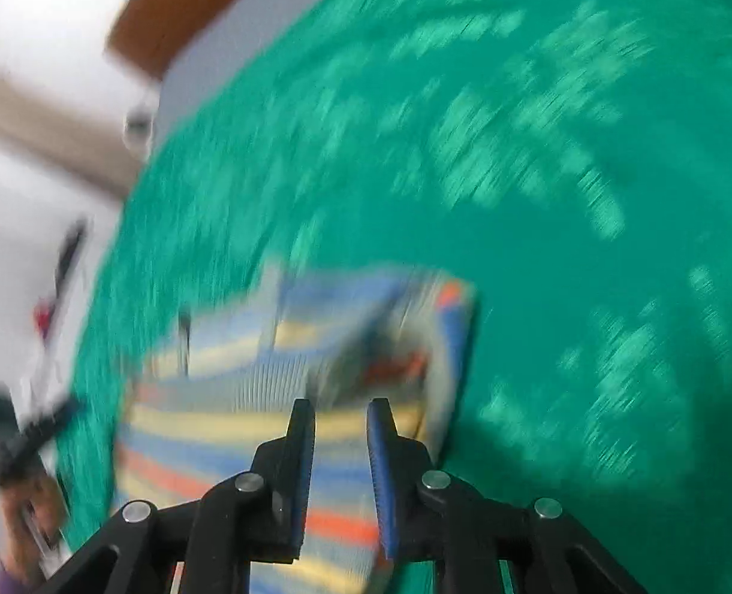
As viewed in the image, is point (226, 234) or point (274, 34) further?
point (274, 34)

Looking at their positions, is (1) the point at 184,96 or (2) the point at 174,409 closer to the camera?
(2) the point at 174,409

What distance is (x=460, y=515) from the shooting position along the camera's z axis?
6.7 cm

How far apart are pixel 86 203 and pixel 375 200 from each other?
7.957ft

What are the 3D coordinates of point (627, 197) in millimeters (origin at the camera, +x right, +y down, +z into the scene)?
(115, -44, 127)

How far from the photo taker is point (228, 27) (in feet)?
3.213

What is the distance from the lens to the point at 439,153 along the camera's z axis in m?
0.213

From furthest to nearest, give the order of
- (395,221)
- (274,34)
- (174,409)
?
1. (274,34)
2. (174,409)
3. (395,221)

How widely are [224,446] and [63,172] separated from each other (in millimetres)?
2435

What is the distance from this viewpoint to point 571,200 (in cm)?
14.6

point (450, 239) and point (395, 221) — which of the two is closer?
point (450, 239)

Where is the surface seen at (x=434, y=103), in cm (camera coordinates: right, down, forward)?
(5.1, -13.7, 23.2)

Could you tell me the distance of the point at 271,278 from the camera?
0.254m

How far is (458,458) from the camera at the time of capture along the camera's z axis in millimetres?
142

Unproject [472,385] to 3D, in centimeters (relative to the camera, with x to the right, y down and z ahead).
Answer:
(4.7, 3.8, 15.2)

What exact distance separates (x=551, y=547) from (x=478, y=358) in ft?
0.336

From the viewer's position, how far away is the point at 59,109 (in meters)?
1.478

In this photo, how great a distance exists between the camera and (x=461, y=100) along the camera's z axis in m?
0.215

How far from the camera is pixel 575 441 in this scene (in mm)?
115

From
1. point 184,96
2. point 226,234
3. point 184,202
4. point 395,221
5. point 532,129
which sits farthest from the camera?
point 184,96

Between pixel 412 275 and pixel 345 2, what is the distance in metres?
0.560

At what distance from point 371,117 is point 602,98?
18.3 cm

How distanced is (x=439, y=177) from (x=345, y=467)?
168 mm
